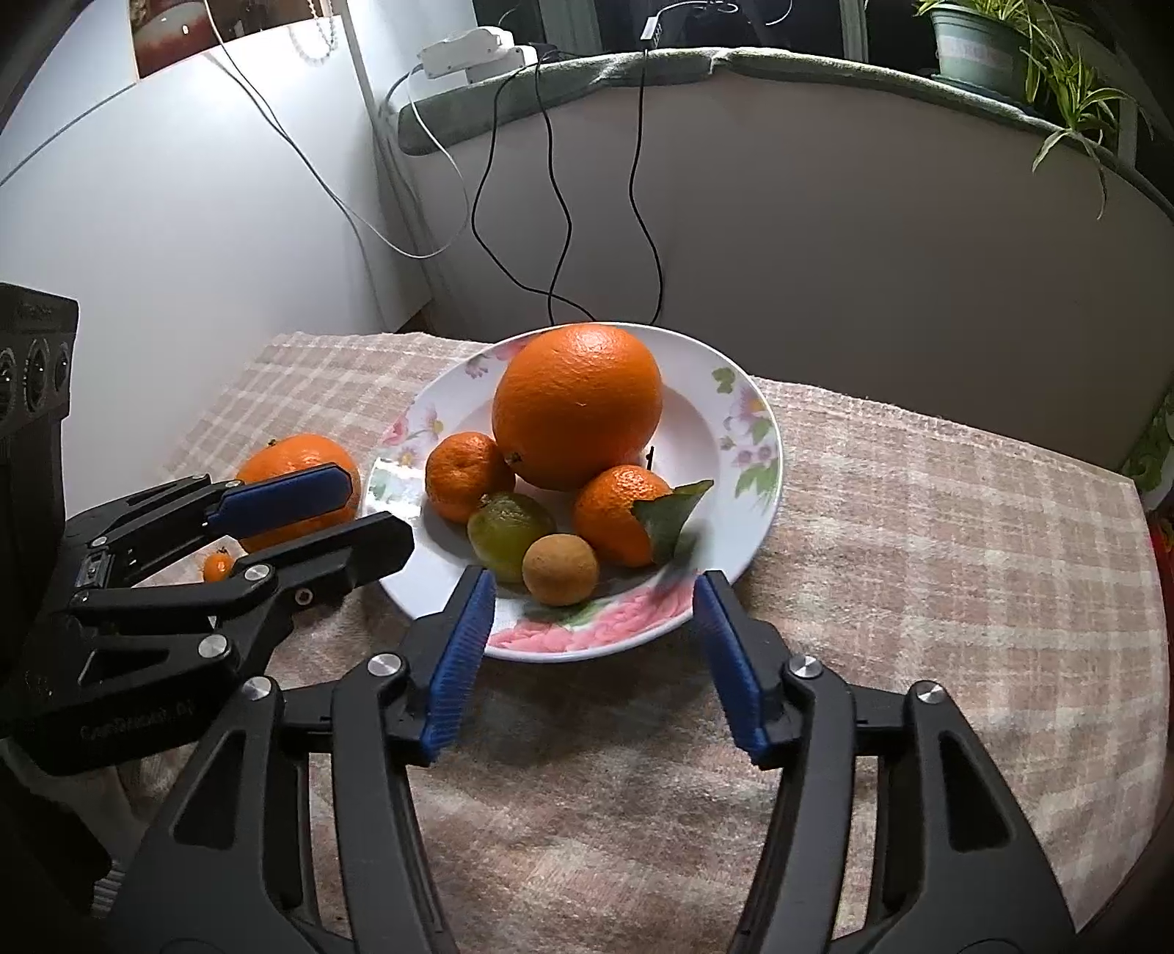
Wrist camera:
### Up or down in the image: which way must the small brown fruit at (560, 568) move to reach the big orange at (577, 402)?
Up.

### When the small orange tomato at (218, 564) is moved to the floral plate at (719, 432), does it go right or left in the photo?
Right.

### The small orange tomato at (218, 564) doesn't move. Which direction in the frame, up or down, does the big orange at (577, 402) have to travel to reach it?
Down.

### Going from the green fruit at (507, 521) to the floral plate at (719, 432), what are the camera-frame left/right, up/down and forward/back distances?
86 millimetres to the right, 34 millimetres up, 29 millimetres forward.

